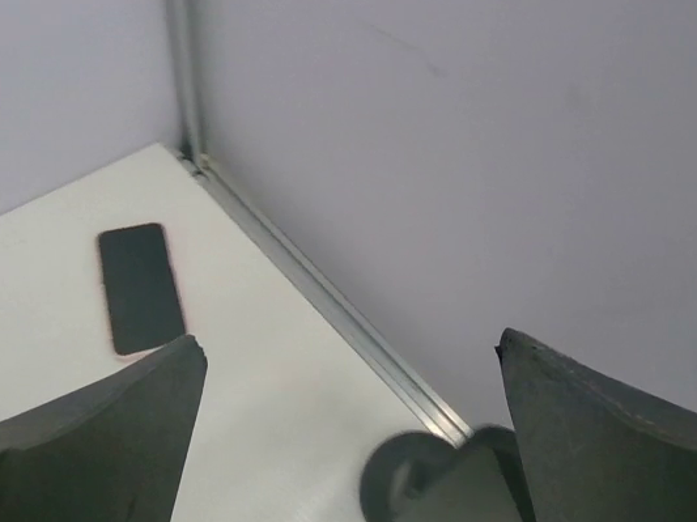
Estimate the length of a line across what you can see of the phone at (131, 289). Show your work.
True span ≈ 6.7 cm
Edge pixels: (106, 294), (174, 282)
Apparent span = √((174 - 106)² + (294 - 282)²) = 69 px
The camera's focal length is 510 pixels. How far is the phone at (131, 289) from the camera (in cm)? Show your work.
Distance = focal length · true span / apparent span = 510 · 6.7 / 69 = 49.5 cm
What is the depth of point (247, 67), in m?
0.483
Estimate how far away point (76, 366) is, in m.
0.477
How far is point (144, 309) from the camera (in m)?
0.508
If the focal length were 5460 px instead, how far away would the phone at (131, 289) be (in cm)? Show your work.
Distance = focal length · true span / apparent span = 5460 · 6.7 / 69 = 530.2 cm
